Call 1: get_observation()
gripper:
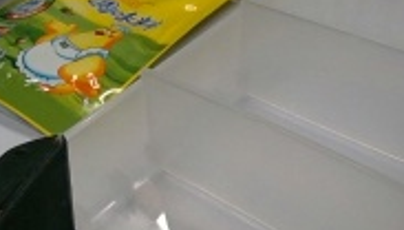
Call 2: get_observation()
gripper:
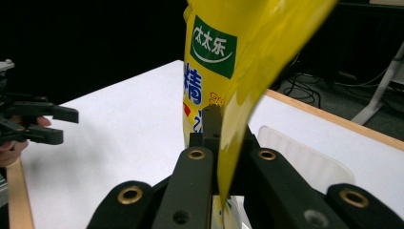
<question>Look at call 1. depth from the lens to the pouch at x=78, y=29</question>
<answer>33.2cm</answer>
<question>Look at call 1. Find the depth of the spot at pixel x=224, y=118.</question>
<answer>19.0cm</answer>
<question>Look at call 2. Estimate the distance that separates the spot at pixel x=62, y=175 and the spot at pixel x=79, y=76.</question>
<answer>65.0cm</answer>
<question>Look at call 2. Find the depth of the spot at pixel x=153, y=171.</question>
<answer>35.2cm</answer>
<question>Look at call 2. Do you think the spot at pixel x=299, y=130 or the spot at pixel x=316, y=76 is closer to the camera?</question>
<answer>the spot at pixel x=299, y=130</answer>
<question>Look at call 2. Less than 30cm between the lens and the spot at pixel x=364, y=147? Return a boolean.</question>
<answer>false</answer>
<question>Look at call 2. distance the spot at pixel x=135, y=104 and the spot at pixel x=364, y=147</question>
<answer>48.7cm</answer>
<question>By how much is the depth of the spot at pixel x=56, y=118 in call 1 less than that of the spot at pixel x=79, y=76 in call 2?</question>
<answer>60.8cm</answer>
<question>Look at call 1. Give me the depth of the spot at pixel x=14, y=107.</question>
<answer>28.0cm</answer>
